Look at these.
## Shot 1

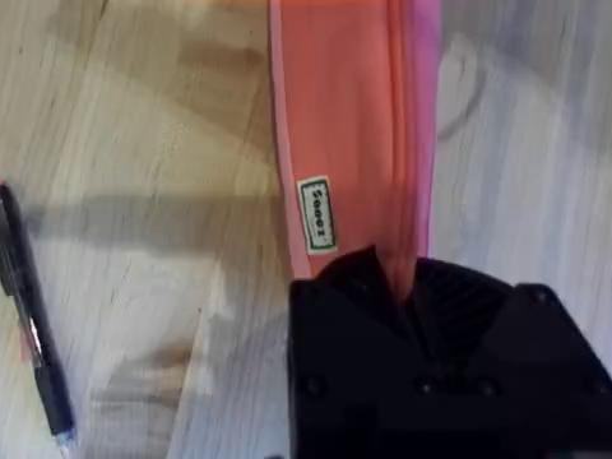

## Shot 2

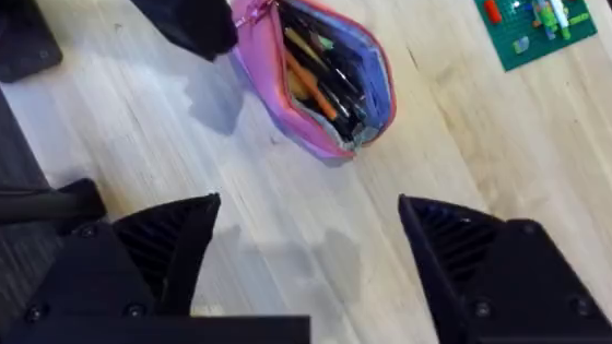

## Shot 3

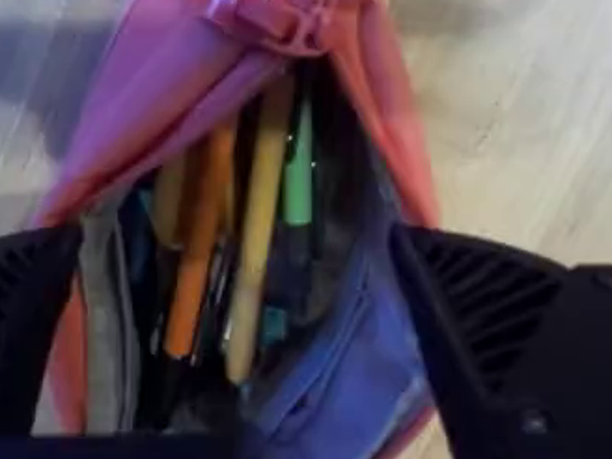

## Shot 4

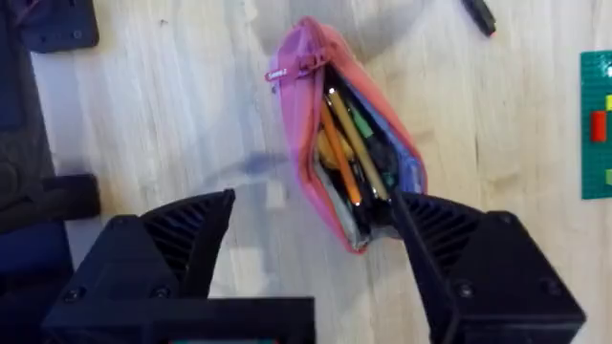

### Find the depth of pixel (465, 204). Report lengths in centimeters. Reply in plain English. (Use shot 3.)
Approximately 30.7 cm.

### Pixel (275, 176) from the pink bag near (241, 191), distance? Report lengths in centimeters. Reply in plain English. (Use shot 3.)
My estimate is 1.6 cm.

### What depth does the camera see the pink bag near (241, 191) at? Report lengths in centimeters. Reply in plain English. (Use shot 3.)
Its depth is about 24.2 cm.

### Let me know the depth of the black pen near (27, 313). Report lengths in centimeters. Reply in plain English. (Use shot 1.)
About 22.4 cm from the camera.

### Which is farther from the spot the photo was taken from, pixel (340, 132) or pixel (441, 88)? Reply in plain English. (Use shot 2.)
It would be pixel (441, 88).

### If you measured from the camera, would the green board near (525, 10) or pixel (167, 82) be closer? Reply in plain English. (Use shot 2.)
Looks like pixel (167, 82).

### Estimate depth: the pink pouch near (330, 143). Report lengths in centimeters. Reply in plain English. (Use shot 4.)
The camera is 33.4 cm from the pink pouch near (330, 143).

